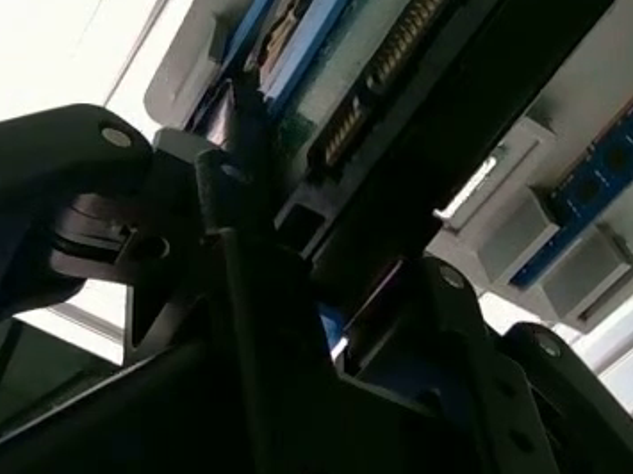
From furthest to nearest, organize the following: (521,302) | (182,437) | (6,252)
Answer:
(521,302) > (6,252) > (182,437)

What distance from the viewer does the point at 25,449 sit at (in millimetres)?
63

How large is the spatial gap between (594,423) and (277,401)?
6.0 cm

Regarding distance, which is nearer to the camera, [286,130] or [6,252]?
[6,252]

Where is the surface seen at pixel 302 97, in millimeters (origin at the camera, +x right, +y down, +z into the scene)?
(-3, -28, 139)

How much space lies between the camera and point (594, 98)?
0.26 m

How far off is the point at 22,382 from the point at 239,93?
140.1cm

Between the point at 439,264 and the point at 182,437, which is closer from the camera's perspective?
the point at 182,437

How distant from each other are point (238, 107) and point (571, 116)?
16.4 centimetres

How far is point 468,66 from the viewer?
101mm

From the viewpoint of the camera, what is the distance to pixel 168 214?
110 mm

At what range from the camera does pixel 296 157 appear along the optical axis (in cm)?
12.5

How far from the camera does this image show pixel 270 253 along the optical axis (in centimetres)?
9.6

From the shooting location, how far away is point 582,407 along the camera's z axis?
11.3 centimetres

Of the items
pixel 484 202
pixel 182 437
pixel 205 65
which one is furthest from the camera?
pixel 484 202

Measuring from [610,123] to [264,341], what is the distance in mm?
229

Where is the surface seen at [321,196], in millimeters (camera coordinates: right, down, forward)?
(1, -7, 117)

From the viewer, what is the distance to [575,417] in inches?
4.41

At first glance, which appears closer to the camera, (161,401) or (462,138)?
(161,401)

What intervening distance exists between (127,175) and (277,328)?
0.04 meters

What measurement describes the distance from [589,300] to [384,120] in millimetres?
210

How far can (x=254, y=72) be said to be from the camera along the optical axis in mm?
179

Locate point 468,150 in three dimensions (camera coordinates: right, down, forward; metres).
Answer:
(0.022, -0.013, 0.106)
